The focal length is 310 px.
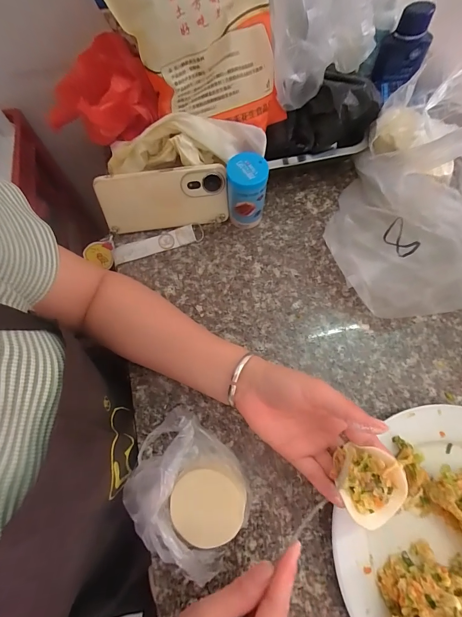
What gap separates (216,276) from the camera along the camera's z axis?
1.363 ft

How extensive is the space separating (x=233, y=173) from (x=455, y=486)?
39.5 cm

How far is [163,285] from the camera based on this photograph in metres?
0.41

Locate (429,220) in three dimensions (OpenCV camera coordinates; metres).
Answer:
(0.193, -0.086, 0.307)

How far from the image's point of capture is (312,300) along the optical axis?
40.3cm

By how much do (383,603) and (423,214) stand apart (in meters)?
0.36

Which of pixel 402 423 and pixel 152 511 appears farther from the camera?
pixel 402 423

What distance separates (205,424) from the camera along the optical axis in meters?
0.35

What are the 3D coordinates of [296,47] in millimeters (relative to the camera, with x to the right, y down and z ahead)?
(64, -256, 309)

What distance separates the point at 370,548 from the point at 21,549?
293mm

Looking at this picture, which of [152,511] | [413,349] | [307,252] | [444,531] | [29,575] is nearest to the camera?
[29,575]

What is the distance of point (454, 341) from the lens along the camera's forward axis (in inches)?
15.03

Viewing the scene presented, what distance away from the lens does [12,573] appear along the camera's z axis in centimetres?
19.5

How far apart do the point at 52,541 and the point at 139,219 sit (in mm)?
349

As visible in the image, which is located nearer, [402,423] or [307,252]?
[402,423]

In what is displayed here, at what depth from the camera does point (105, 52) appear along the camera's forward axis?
395 mm

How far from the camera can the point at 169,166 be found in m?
0.40

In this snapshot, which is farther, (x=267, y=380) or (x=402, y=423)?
(x=402, y=423)

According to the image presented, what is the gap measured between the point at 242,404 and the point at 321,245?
0.25 meters

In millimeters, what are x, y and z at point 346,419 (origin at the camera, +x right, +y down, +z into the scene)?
(89, 85, 242)

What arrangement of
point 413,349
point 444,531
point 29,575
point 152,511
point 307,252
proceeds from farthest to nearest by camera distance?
point 307,252, point 413,349, point 444,531, point 152,511, point 29,575

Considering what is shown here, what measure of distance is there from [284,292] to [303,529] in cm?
25.9

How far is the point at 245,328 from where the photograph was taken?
0.39 metres
